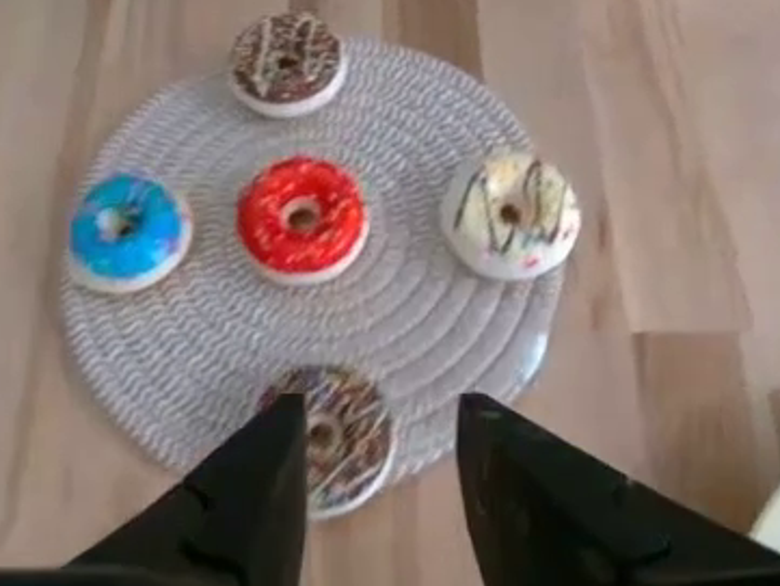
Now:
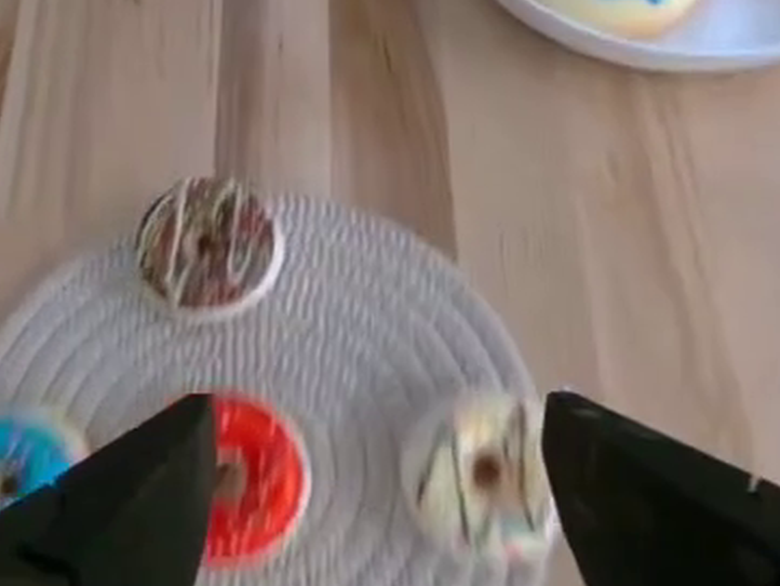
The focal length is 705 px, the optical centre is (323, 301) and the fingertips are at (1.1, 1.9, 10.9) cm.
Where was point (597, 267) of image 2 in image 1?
[599, 93]
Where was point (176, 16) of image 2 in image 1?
out of view
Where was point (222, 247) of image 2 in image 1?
[298, 60]
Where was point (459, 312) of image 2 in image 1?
[486, 116]
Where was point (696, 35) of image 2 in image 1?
out of view
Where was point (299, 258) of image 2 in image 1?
[357, 80]
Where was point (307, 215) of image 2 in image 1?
[364, 51]
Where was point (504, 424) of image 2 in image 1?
[524, 171]
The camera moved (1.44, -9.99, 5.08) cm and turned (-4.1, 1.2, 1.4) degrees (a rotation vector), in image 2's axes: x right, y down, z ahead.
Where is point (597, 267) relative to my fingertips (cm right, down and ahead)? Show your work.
Same point in image 1: (599, 93)
Lens distortion: small
With the camera's turn undone = (599, 93) rotated by (4.1, -1.2, -1.4) degrees = (583, 32)
Disparity in y = 32 - 267 = -235 px
Pixels from centre = 32 - 301 = -269 px
Depth = (focal length · move down - pixels from centre · move ahead) / disparity = (705 · (-9.99) - (-269) · 5.08) / (-235) = (-7042.95 - (-1366.52)) / (-235) = -5676.43 / (-235) = 24.2 cm
Right of the camera = (x - centre x) · depth / focal length = (597 - 323) · 24.2 / 705 = 9.4 cm
Down from the camera = (y - centre y) · depth / focal length = (267 - 301) · 24.2 / 705 = -1.2 cm
Offset = (right, down, depth) - fingertips = (9.4, -1.2, 24.2) - (1.1, 1.9, 10.9) = (8.3, -3.1, 13.3) cm
Between the fingers? no
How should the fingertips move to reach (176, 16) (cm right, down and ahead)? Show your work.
Same point in image 1: out of view, so can't triangulate
Estimated depth ≈ 28.9 cm
Right of the camera = (x - centre x) · depth / focal length = (176 - 323) · 28.9 / 705 = -6.0 cm
Down from the camera = (y - centre y) · depth / focal length = (16 - 301) · 28.9 / 705 = -11.7 cm
Offset = (right, down, depth) - fingertips = (-6.0, -11.7, 28.9) - (1.1, 1.9, 10.9) = (-7.1, -13.6, 18.0) cm
Between the fingers? no
